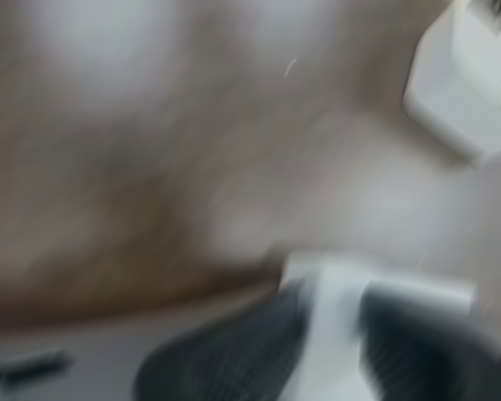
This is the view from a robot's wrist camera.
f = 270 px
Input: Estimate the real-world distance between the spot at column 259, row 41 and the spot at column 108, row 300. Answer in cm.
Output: 20.0 centimeters.
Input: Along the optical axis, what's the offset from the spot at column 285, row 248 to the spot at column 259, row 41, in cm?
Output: 2.9 centimeters.
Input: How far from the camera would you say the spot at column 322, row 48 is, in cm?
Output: 20.1 centimeters.
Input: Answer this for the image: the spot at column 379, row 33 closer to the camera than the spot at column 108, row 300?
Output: No.
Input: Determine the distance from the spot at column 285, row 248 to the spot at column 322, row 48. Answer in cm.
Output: 16.8 centimeters.
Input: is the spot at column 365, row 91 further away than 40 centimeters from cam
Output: No.
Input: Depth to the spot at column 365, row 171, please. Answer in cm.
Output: 18.2 centimeters.
